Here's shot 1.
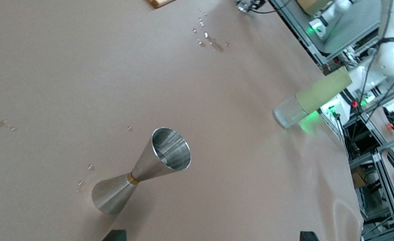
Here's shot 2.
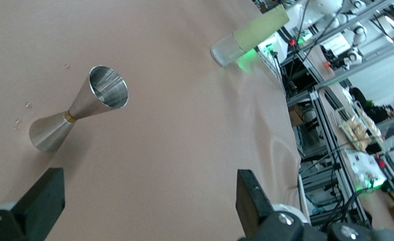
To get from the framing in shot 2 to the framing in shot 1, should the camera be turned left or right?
left
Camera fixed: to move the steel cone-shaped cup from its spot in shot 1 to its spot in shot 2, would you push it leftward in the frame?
yes
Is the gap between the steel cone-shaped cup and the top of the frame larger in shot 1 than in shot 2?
yes
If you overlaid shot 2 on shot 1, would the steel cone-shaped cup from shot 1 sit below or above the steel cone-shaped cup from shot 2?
below
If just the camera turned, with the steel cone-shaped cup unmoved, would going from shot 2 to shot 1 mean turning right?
no
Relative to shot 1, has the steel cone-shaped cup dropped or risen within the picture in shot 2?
risen
